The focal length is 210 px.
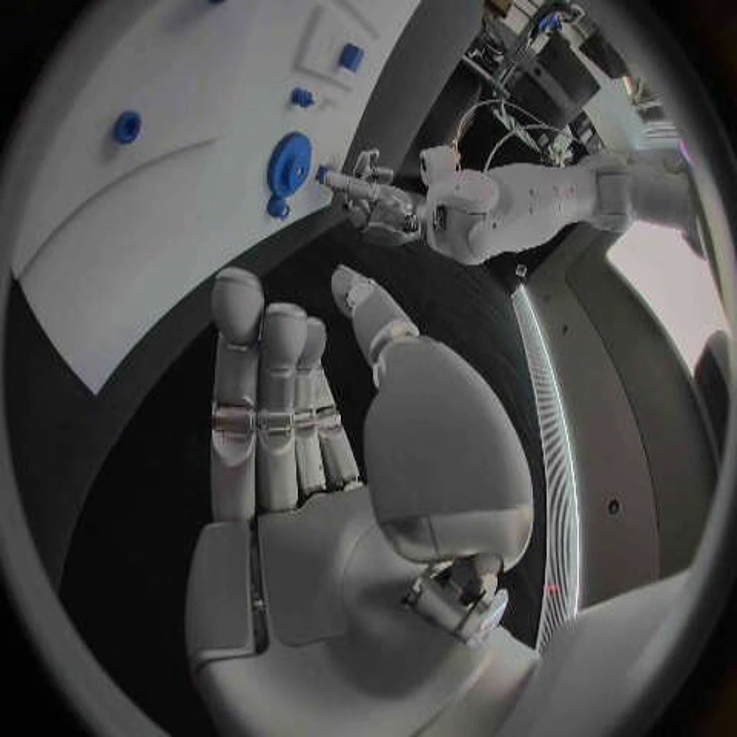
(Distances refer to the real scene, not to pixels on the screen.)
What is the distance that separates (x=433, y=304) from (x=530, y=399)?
45.00 inches

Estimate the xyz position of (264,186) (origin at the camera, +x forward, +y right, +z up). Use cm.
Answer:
(16.7, -10.0, 14.9)

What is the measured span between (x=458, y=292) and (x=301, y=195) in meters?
1.56

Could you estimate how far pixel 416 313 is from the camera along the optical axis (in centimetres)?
113.8

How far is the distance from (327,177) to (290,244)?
0.12 m

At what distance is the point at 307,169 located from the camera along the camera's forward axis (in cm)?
18.5

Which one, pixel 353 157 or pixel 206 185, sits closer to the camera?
pixel 206 185

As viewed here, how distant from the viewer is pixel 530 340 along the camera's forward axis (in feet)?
5.89

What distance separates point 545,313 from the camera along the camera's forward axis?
1.72 meters

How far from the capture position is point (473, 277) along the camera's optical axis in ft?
6.09

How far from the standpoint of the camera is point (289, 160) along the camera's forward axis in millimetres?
157

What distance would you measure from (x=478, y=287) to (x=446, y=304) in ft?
2.53

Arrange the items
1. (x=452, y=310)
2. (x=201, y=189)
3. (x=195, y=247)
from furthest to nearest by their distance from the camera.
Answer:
(x=452, y=310), (x=195, y=247), (x=201, y=189)

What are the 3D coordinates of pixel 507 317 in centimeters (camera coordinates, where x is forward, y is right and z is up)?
(189.3, 157.7, 44.2)

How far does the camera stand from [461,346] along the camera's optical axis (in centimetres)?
121.9

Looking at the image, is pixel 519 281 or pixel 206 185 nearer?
pixel 206 185

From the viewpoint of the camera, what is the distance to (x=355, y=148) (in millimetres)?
284

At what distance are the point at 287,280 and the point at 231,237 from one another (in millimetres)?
722

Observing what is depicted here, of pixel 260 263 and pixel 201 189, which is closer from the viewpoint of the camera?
pixel 201 189

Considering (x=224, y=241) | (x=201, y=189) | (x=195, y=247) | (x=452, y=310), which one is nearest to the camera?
(x=201, y=189)

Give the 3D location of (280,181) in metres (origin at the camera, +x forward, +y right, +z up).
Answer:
(0.169, -0.084, 0.153)

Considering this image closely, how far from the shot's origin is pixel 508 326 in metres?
1.80

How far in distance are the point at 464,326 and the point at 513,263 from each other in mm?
1741
